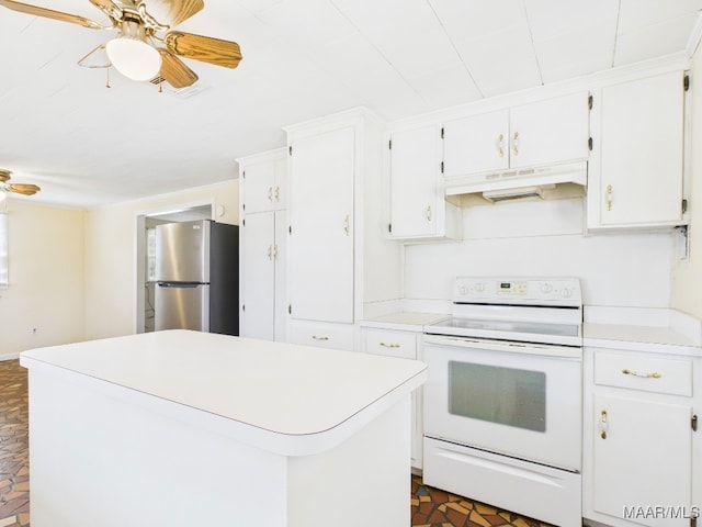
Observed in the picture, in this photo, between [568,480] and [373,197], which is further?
[373,197]

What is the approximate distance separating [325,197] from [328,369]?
163 centimetres

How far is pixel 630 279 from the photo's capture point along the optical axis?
215 cm

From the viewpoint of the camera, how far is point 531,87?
2.12m

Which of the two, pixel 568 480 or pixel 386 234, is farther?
pixel 386 234

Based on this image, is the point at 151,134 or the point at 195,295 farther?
the point at 195,295

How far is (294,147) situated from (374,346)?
1.51 meters

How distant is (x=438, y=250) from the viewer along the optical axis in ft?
9.05

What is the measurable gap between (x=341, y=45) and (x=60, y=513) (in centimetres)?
218

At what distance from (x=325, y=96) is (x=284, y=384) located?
181 centimetres

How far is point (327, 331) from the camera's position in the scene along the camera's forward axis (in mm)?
2541

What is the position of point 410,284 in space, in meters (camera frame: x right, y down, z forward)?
(0.46, 0.16, 2.87)

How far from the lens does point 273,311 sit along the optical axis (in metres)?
3.18

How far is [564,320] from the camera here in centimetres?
220

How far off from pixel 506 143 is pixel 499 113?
188 millimetres

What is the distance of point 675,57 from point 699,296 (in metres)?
1.15

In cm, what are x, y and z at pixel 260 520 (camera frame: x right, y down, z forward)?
(-19, 53, 78)

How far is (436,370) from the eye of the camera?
6.88 ft

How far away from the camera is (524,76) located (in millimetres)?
2012

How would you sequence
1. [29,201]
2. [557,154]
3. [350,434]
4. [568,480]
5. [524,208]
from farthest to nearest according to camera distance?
[29,201], [524,208], [557,154], [568,480], [350,434]

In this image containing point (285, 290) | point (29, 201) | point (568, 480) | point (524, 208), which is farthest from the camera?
point (29, 201)

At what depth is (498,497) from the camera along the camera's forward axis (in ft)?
6.27

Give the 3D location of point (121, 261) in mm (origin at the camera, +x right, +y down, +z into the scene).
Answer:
(-3383, -24, 5508)
